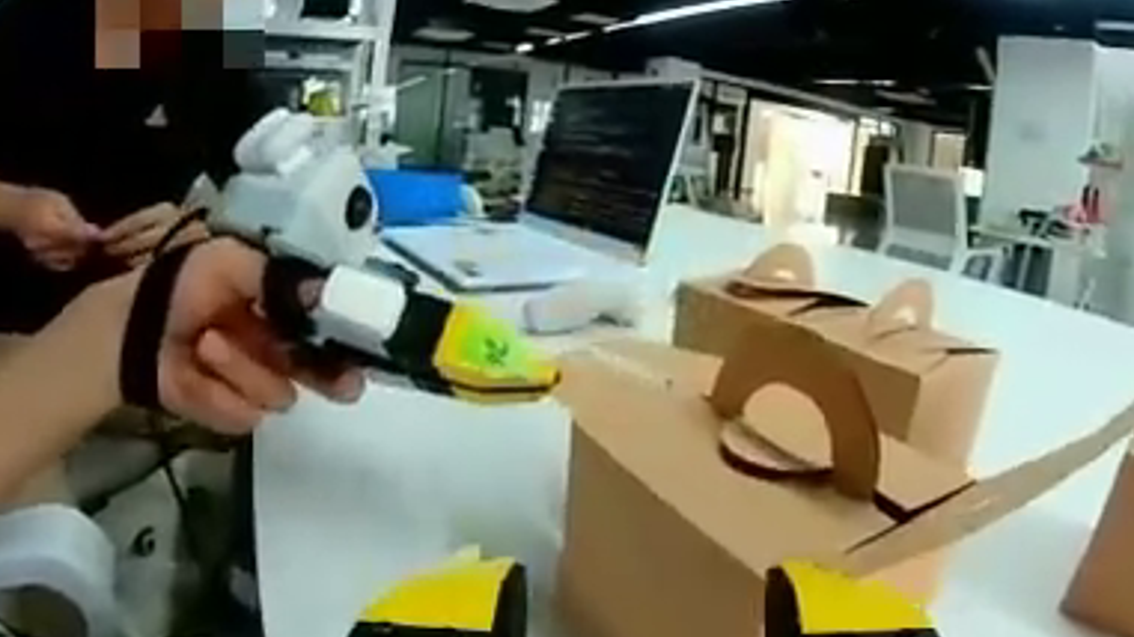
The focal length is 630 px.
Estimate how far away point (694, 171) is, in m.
5.51
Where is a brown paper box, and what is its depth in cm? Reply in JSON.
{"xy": [927, 376], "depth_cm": 27.3}
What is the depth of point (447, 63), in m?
5.59
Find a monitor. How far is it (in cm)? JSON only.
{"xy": [611, 144], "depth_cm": 86.0}
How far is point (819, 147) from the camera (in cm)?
538.6
